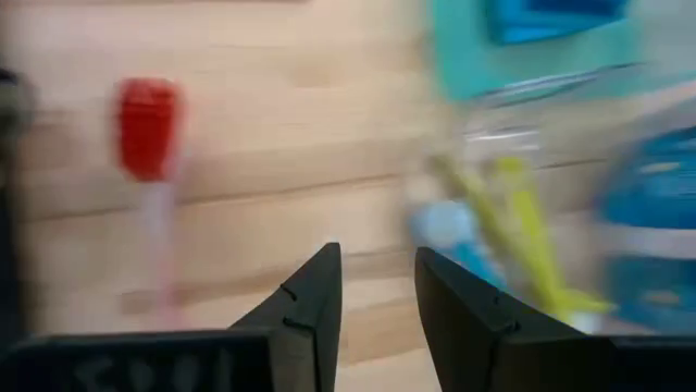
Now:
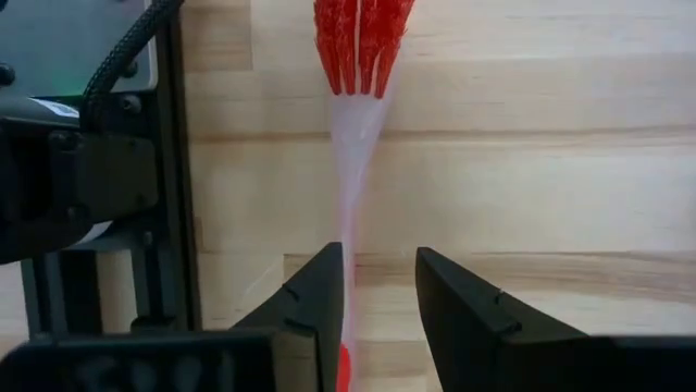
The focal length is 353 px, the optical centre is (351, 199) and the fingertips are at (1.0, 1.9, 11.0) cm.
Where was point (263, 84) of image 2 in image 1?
[84, 177]
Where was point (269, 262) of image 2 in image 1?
[102, 302]
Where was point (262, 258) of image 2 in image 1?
[98, 301]
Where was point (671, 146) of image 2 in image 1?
[363, 189]
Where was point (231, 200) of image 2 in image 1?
[64, 261]
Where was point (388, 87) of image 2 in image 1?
[175, 171]
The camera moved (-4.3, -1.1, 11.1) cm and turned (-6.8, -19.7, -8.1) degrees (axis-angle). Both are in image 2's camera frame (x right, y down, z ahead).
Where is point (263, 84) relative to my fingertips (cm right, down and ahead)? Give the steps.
Match in image 1: (84, 177)
Lens distortion: small
With the camera's turn undone = (84, 177) rotated by (6.8, 19.7, 8.1) degrees = (244, 117)
Shift in y = 117 - 84 = 33 px
Pixels from centre = 117 - 199 = -82 px
Depth = (focal length · move down - pixels from centre · move ahead) / shift = (353 · (-1.1) - (-82) · 11.1) / 33 = (-388.3 - (-910.2)) / 33 = 521.9 / 33 = 15.8 cm
Right of the camera = (x - centre x) · depth / focal length = (263 - 351) · 15.8 / 353 = -3.9 cm
Down from the camera = (y - centre y) · depth / focal length = (84 - 199) · 15.8 / 353 = -5.1 cm
Offset = (right, down, depth) - fingertips = (-3.9, -5.1, 15.8) - (1.0, 1.9, 11.0) = (-4.9, -7.0, 4.8) cm
Is that point where the fingertips would close? no
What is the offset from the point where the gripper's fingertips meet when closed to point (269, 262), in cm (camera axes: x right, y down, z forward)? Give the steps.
Match in image 1: (102, 302)
Lens distortion: small
With the camera's turn undone = (102, 302) rotated by (6.8, 19.7, 8.1) degrees = (249, 224)
Shift in y = 224 - 262 = -38 px
Pixels from centre = 224 - 199 = 25 px
Depth = (focal length · move down - pixels from centre · move ahead) / shift = (353 · (-1.1) - 25 · 11.1) / (-38) = (-388.3 - 277.5) / (-38) = -665.8 / (-38) = 17.5 cm
Right of the camera = (x - centre x) · depth / focal length = (269 - 351) · 17.5 / 353 = -4.1 cm
Down from the camera = (y - centre y) · depth / focal length = (262 - 199) · 17.5 / 353 = 3.1 cm
Offset = (right, down, depth) - fingertips = (-4.1, 3.1, 17.5) - (1.0, 1.9, 11.0) = (-5.1, 1.2, 6.5) cm
Is that point where the fingertips would close? no
